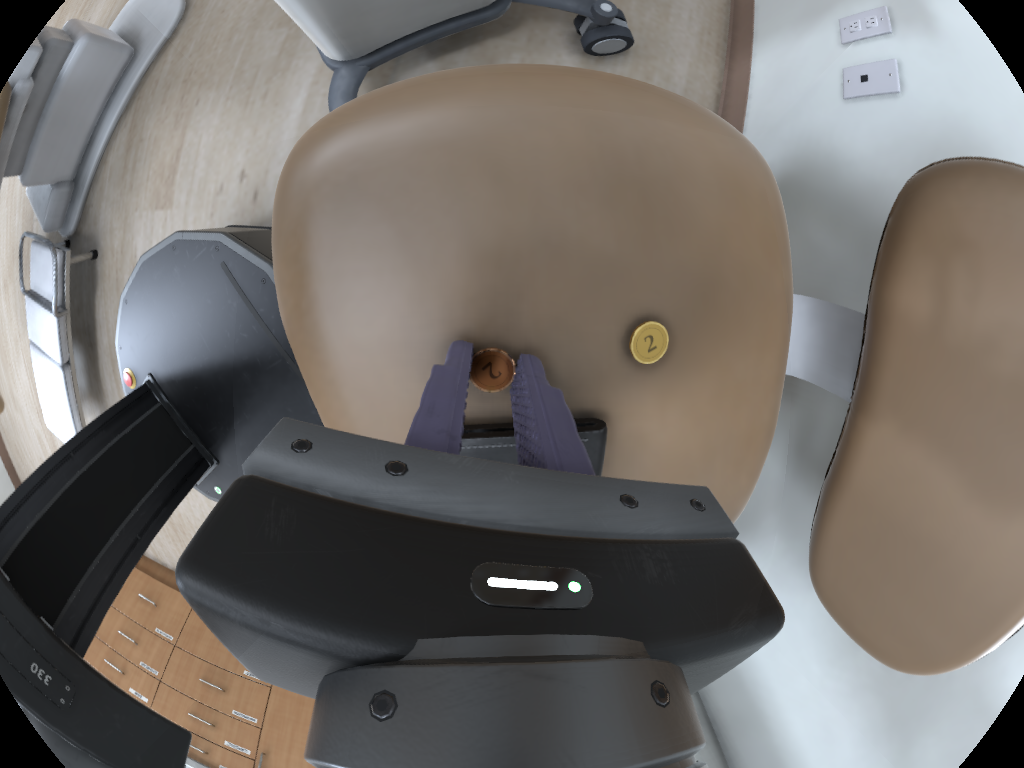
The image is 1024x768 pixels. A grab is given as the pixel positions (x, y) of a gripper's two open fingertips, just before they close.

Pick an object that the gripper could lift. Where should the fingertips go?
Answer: [[621, 370], [668, 307]]

